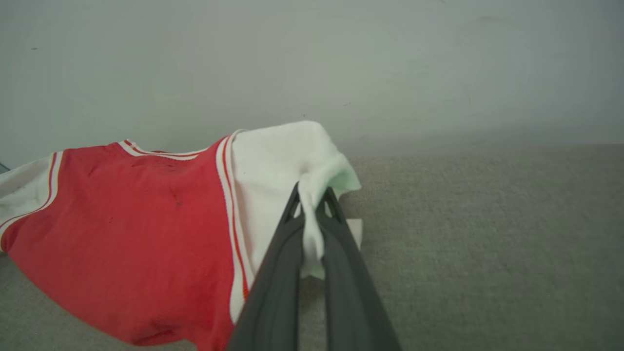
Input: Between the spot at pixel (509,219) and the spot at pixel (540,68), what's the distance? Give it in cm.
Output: about 25.5 cm
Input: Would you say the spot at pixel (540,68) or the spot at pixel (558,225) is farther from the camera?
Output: the spot at pixel (540,68)
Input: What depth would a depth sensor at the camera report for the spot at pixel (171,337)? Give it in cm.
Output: about 16.2 cm
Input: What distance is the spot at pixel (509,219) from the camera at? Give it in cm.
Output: about 16.5 cm
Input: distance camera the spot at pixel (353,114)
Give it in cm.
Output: about 37.3 cm
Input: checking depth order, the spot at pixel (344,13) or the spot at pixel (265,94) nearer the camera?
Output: the spot at pixel (344,13)
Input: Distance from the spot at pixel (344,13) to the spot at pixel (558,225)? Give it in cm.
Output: about 28.6 cm
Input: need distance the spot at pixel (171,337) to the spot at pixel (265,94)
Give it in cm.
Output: about 31.3 cm
